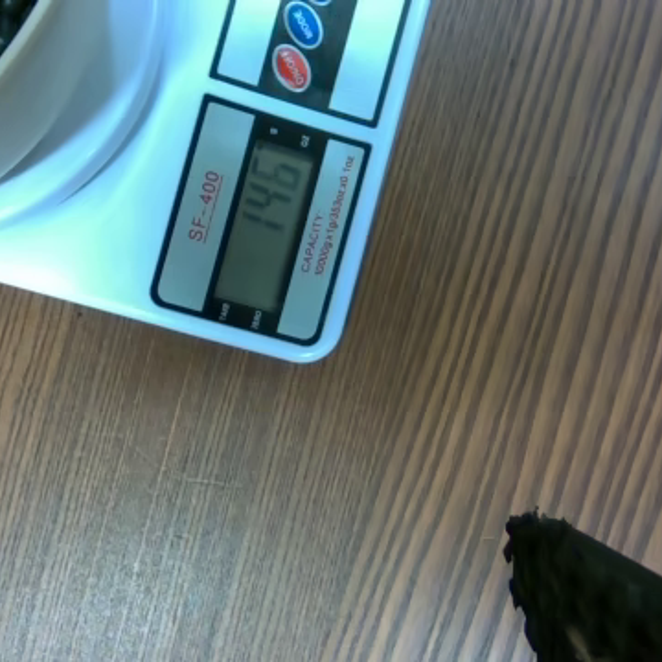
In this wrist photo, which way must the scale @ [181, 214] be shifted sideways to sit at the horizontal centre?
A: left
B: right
B
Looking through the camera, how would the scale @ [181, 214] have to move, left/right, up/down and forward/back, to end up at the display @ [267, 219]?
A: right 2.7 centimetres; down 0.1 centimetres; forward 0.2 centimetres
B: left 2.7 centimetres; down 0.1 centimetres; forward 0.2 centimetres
A
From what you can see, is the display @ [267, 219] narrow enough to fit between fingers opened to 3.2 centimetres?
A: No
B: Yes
B
